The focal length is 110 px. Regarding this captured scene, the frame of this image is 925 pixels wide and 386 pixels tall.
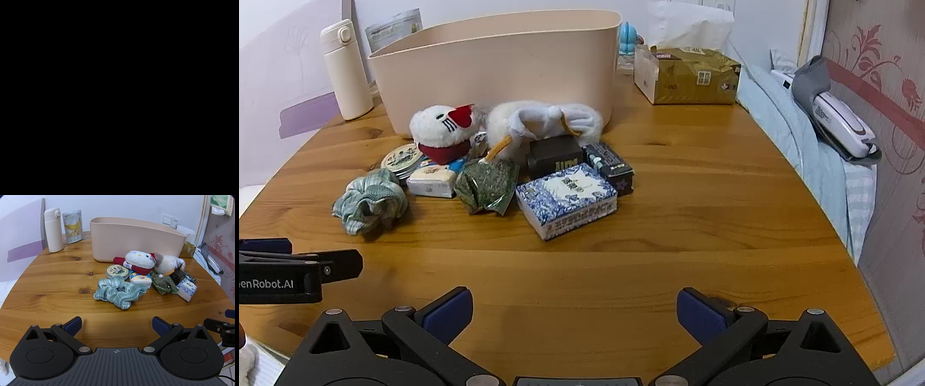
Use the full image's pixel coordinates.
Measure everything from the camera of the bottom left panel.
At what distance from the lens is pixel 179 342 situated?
0.061 m

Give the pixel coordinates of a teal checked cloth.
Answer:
(117,290)

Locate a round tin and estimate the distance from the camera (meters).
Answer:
(117, 271), 0.248 meters

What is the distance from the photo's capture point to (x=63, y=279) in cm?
24.9

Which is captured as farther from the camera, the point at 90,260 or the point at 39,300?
the point at 90,260

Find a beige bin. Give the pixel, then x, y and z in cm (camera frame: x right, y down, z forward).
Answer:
(132, 240), at (3.9, -12.7, 25.3)

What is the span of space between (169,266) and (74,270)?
0.241 meters

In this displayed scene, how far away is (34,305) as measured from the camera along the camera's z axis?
0.183 m

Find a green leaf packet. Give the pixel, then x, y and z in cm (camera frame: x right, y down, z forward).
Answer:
(163, 283), at (9.9, -1.7, 22.0)

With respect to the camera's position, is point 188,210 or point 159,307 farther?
point 188,210

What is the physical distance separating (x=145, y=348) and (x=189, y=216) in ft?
3.203

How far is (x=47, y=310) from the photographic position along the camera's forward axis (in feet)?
0.586

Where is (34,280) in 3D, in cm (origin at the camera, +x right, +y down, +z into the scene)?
(-23.0, -3.1, 24.2)

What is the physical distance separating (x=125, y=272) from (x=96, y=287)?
73 millimetres

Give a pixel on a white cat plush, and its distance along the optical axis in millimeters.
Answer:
[139, 260], 222 millimeters

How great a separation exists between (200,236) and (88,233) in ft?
2.983

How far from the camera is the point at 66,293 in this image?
217 mm

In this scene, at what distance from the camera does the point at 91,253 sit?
0.359m

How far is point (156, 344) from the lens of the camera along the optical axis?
66 mm

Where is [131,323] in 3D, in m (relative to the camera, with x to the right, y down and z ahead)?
(0.024, 0.054, 0.178)

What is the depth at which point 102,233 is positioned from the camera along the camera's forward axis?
239 mm

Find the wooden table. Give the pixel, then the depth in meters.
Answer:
(51,286), 0.229 meters

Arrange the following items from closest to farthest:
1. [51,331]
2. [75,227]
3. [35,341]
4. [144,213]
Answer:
[35,341] → [51,331] → [75,227] → [144,213]
